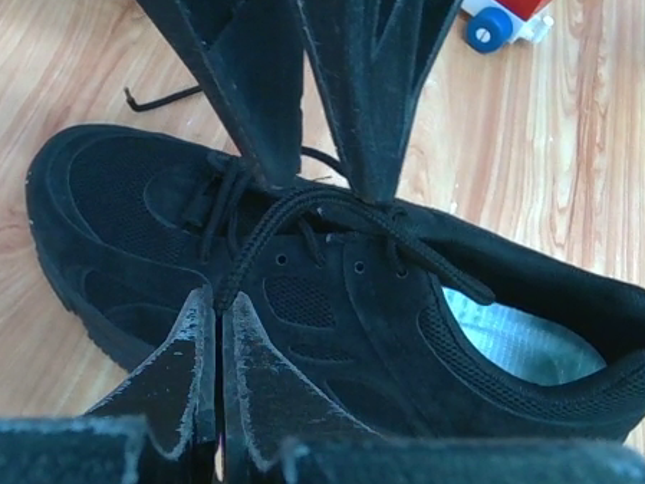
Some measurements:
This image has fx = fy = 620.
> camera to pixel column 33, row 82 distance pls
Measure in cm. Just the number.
34
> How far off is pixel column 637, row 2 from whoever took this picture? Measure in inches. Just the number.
20
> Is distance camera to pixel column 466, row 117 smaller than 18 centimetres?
No.
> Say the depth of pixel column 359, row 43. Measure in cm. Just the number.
13
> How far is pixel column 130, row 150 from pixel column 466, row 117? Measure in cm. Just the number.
23
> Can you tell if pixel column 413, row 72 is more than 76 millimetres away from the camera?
Yes.
